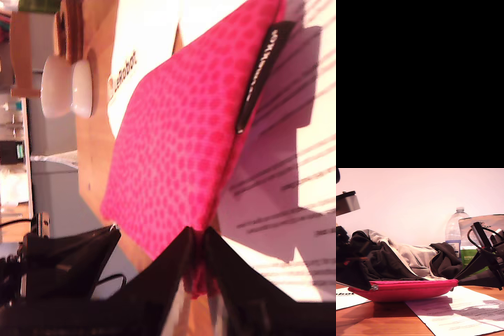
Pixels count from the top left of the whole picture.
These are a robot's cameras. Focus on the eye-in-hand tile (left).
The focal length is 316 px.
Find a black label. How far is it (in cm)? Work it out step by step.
Pixel: (260, 73)
Edge pixels: (235, 124), (284, 21)
Size in pixels = sqrt((284 - 235)**2 + (124 - 21)**2) = 114 px
True size ~ 4.5 cm
Distance from the camera = focal length * true size / size in pixels = 316 * 4.5 / 114 = 12.5 cm
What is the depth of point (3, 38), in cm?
236.9
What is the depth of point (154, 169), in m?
0.176
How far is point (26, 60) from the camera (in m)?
1.139
